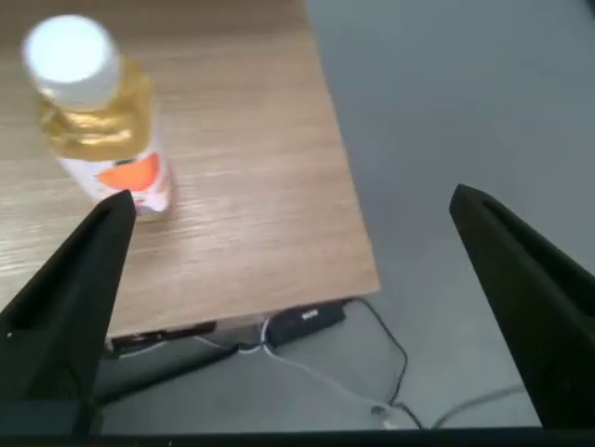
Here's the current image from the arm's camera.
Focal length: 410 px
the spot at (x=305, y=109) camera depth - 392 millimeters
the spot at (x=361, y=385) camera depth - 1070 millimeters
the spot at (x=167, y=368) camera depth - 976 millimeters
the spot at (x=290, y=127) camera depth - 383 millimeters
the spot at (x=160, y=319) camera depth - 302 millimeters
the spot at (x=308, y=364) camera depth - 1053 millimeters
